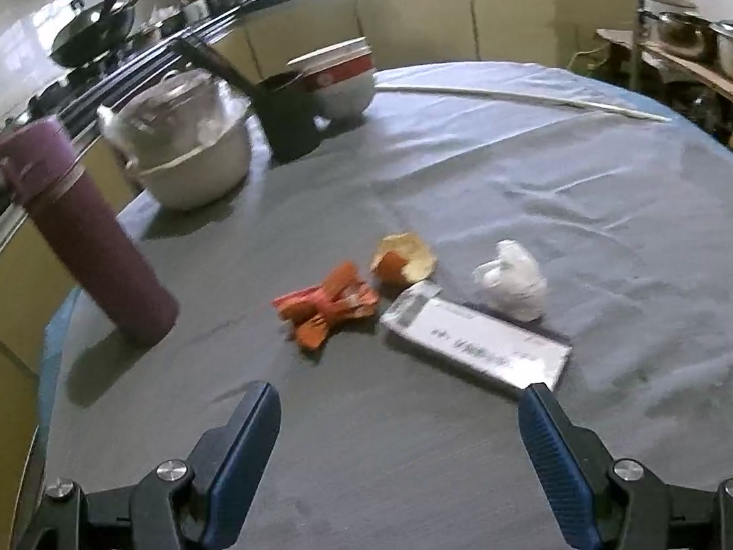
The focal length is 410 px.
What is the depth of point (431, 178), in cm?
41.8
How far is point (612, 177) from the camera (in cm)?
37.1
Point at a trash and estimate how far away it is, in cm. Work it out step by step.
Location: (514, 286)
Edges: (490, 262), (543, 308)
Span in the image = √((543 - 490)² + (308 - 262)²) = 70 px
True span ≈ 4.8 cm
Distance = focal length × true span / span in the image = 410 × 4.8 / 70 = 28.1 cm
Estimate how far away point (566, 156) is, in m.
0.408
